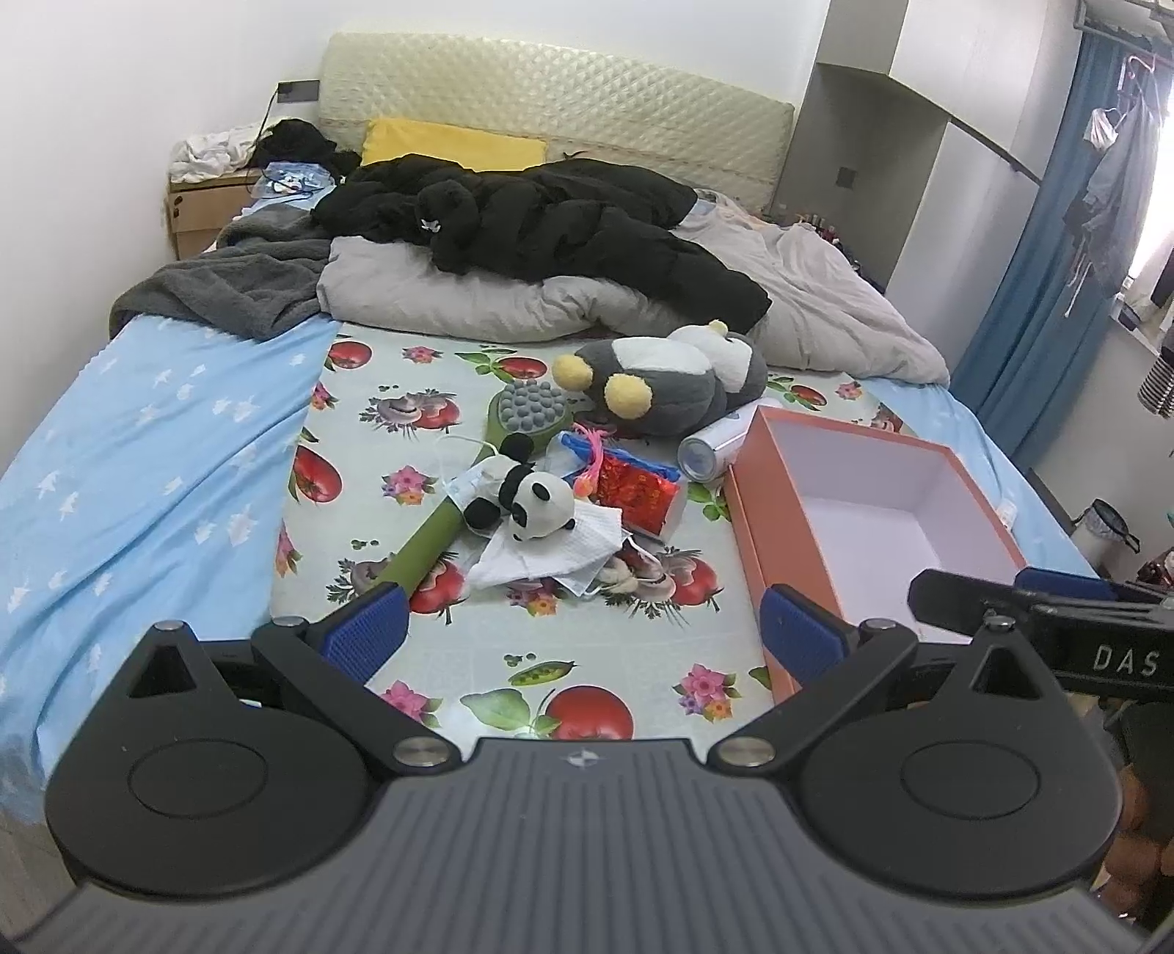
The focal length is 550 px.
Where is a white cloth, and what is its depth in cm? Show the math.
Location: (560, 555)
Endpoints: (488, 544), (622, 545)
Size in pixels = √((622 − 488)² + (545 − 544)²) = 134 px
True size ≈ 12.1 cm
Depth = focal length × true size / size in pixels = 550 × 12.1 / 134 = 49.7 cm
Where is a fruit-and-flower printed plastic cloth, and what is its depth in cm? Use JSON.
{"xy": [527, 660], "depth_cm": 43.3}
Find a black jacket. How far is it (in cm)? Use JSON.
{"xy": [572, 216], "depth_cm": 85.3}
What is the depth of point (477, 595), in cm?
47.5
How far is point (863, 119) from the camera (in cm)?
181.7
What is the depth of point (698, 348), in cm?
73.2
